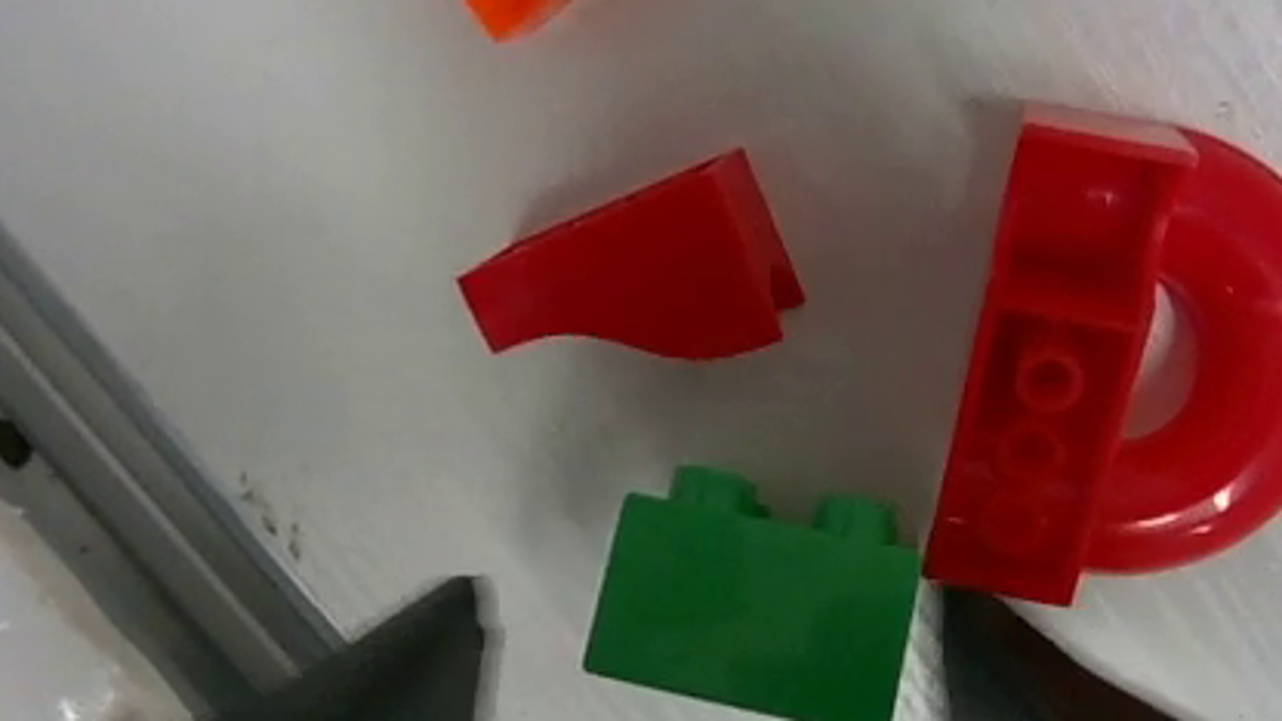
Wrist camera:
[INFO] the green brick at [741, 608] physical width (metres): 0.019
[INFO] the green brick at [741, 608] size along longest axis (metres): 0.031
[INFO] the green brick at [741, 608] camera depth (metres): 0.123
